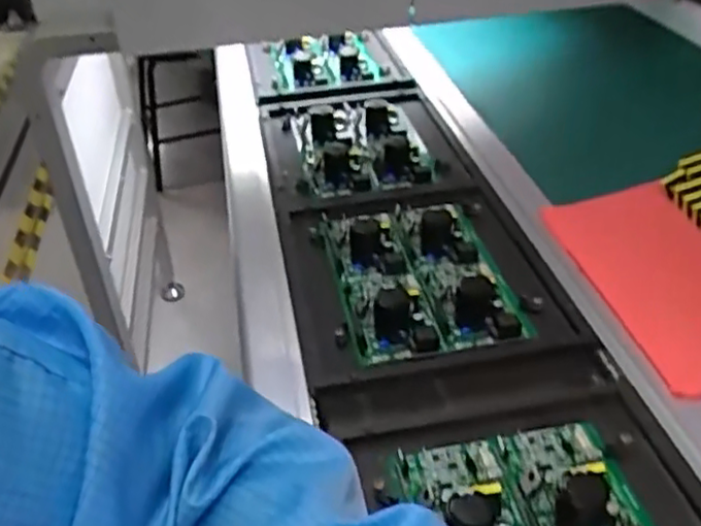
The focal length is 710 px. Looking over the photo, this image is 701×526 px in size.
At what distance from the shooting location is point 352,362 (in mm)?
568

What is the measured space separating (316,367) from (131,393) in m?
0.25

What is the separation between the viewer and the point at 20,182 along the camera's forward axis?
226.6 cm

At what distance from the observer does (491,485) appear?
452 millimetres

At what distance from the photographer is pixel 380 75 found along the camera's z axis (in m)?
1.02

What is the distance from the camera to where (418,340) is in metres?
0.59

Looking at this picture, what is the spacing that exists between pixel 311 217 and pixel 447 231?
0.14 m

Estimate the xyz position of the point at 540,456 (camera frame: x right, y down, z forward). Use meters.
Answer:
(0.132, 0.134, 0.495)

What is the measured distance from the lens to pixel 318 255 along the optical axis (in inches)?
27.57

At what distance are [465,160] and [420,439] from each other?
402mm

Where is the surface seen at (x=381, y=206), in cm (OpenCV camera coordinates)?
(3.3, -5.9, 75.6)

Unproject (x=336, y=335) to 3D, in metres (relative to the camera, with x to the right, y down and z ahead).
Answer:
(-0.011, 0.060, 0.587)

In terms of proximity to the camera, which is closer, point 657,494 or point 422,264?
point 657,494

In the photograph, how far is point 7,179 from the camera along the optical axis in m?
2.30

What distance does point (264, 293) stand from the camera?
941 mm

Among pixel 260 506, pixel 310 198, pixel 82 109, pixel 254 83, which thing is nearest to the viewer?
pixel 260 506

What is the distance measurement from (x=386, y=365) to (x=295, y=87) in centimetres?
55.8

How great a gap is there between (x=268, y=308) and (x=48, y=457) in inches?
26.57

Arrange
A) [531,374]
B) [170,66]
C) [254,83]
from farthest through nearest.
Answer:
[170,66]
[254,83]
[531,374]

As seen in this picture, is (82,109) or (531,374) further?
(82,109)

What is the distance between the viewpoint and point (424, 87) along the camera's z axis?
965 millimetres

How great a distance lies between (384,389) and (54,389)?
321 millimetres

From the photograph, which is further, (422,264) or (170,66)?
(170,66)
